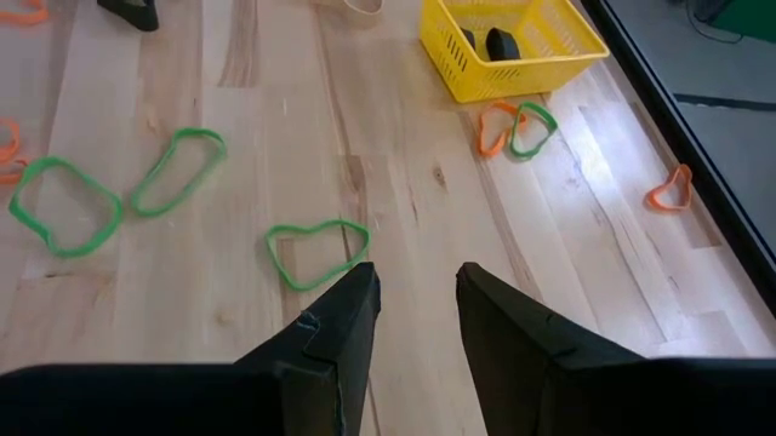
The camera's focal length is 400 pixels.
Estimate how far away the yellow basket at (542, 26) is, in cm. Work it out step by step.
True size ≈ 16.5 cm
Edges: (427, 51), (608, 51)
Size in pixels = 608 - 427 = 181 px
Distance from the camera = focal length × true size / size in pixels = 400 × 16.5 / 181 = 36.5 cm
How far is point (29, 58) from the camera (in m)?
0.267
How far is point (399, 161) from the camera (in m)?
0.308
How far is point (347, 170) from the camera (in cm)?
29.2
